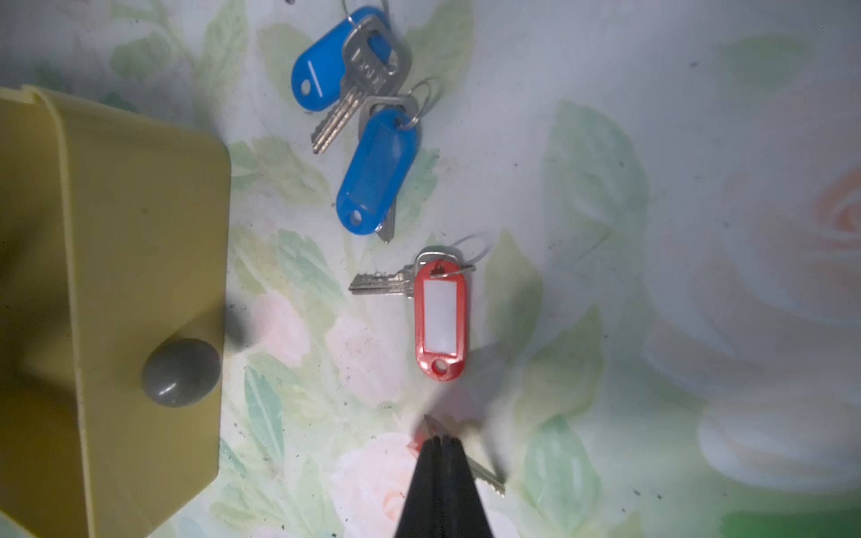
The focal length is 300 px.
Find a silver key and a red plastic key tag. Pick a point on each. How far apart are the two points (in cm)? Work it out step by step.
Silver key: pixel (372, 77), depth ≈ 11.8 cm
Red plastic key tag: pixel (441, 283), depth ≈ 12.3 cm
Difference across the image ≈ 7.9 cm
Depth difference = 12.3 - 11.8 = 0.5 cm
Straight-line distance = √(difference across the image² + depth difference²) = √(7.9² + 0.5²) = 7.9 cm
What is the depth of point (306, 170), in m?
0.14
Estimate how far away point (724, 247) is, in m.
0.10
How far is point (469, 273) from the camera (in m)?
0.12
